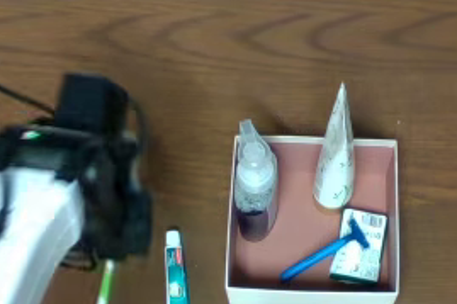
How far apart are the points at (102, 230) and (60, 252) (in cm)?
13.1
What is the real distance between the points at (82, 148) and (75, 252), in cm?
19.9
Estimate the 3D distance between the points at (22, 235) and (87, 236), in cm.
17.9
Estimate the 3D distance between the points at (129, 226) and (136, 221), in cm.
0.8
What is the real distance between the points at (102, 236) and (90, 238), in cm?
1.2
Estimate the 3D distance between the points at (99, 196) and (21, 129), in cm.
7.4
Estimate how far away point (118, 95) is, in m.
0.658
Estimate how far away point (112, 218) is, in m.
0.682
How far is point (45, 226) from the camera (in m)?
0.519
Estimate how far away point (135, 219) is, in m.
0.736
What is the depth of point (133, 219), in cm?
73.6
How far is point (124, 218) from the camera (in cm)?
72.4
